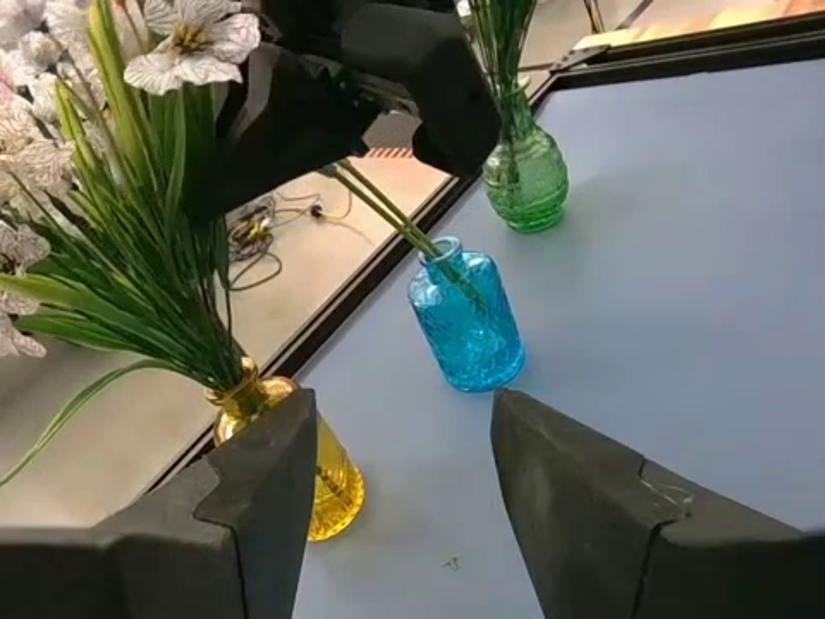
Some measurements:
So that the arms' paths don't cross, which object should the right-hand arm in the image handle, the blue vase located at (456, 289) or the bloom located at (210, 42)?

The blue vase.

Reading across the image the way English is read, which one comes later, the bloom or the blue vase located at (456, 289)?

The blue vase.

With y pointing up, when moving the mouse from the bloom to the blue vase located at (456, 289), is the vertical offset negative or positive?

Negative.

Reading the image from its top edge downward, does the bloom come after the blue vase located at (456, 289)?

No.

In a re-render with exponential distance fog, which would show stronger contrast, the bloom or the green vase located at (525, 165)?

The bloom.

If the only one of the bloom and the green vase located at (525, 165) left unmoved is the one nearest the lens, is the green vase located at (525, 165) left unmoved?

No.

